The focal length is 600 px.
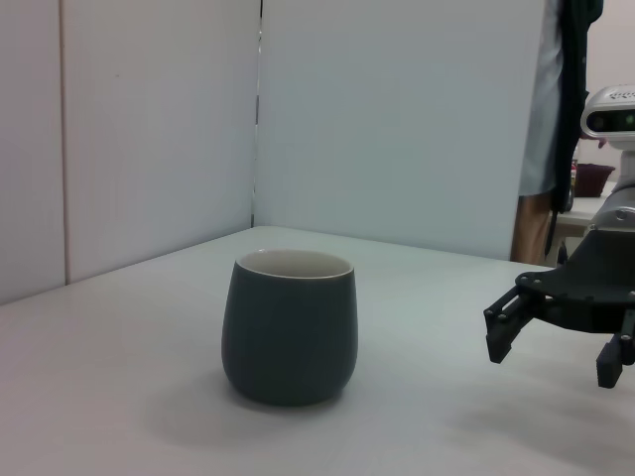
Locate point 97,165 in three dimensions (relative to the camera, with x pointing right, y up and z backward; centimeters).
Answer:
(-22.1, 7.8, -63.0)

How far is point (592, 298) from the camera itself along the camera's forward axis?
1.148 ft

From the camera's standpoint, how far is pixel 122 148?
662mm

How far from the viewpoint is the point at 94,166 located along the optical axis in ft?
2.06

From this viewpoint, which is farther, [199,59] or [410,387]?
[199,59]

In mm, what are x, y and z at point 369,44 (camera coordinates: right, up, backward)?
(82, 276, -853)

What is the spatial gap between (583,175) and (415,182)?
1325mm

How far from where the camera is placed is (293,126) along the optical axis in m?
0.92

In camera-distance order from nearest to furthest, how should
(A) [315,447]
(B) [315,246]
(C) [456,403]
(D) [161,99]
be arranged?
(A) [315,447]
(C) [456,403]
(D) [161,99]
(B) [315,246]

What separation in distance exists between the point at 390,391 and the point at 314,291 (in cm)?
10.2

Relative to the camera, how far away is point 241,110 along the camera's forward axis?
88.5 cm

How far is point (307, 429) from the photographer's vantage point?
1.195 feet

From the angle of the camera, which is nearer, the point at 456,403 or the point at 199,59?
the point at 456,403

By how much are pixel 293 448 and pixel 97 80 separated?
43.7 cm

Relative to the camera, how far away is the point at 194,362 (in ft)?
1.48

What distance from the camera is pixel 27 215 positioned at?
557mm

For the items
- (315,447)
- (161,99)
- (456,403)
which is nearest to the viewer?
(315,447)

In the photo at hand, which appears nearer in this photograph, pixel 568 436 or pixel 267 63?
pixel 568 436

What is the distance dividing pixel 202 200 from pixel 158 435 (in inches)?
20.03

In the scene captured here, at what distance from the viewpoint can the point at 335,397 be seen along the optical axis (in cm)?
40.7

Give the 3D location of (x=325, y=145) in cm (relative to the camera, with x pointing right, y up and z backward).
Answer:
(2.3, 14.3, -90.6)

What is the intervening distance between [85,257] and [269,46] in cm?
44.5

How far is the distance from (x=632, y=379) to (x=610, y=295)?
155 mm
